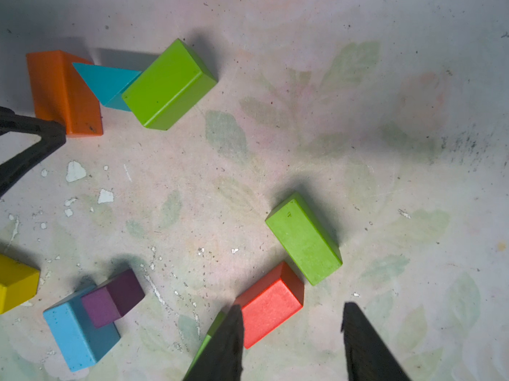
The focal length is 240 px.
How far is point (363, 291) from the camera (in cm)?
21.7
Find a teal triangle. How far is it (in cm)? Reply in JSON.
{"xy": [107, 82], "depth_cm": 18.5}
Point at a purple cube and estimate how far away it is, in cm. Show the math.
Pixel: (110, 301)
Edges: (104, 282), (123, 315)
Span in the image = √((123 - 104)² + (315 - 282)²) = 38 px
True span ≈ 3.1 cm
Distance from the camera = focal length · true span / span in the image = 240 · 3.1 / 38 = 19.6 cm
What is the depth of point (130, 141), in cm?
22.0
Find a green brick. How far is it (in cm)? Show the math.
Pixel: (293, 223)
Edges: (279, 204), (330, 273)
Span in the image = √((330 - 279)² + (273 - 204)²) = 86 px
True span ≈ 6.3 cm
Distance from the camera = focal length · true span / span in the image = 240 · 6.3 / 86 = 17.6 cm
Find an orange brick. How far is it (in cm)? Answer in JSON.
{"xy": [66, 103], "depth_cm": 18.9}
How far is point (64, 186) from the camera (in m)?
0.230
